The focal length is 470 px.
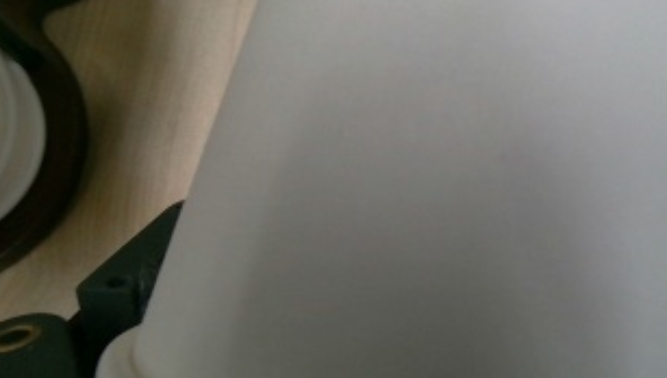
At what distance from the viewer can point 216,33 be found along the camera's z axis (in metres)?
0.190

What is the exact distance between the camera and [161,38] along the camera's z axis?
188 mm

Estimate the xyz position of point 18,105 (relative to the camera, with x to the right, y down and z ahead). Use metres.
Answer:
(-0.094, -0.025, 0.153)

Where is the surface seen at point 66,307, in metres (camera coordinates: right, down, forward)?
(-0.091, 0.041, 0.170)

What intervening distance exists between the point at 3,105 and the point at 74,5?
0.062m

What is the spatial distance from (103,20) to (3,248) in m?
0.089

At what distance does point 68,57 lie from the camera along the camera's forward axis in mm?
185

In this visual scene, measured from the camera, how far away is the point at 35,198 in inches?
6.47

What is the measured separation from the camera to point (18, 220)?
6.40 inches

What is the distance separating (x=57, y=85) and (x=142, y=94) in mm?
26

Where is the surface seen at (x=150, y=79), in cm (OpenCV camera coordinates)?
(-6.7, -4.1, 18.5)

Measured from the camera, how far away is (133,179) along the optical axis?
178mm

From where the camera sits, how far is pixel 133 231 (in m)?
0.175

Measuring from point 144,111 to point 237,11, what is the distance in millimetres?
53

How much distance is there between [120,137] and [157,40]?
0.131 ft

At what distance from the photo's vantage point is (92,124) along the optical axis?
18.1 centimetres

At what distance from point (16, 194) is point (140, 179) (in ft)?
0.119

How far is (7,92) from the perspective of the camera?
0.150 meters
